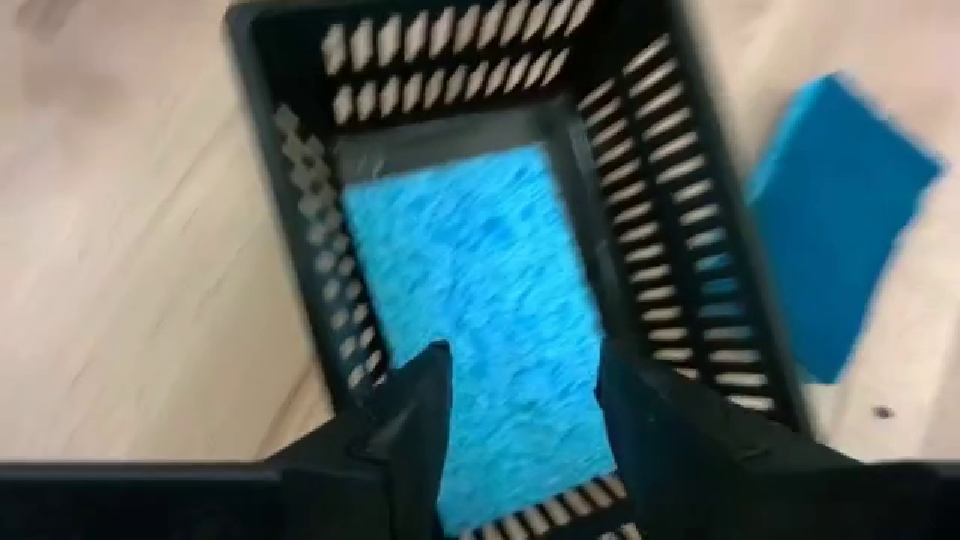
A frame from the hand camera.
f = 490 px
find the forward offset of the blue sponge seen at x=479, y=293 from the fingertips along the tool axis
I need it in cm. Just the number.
3
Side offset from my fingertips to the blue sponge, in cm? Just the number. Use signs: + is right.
-1
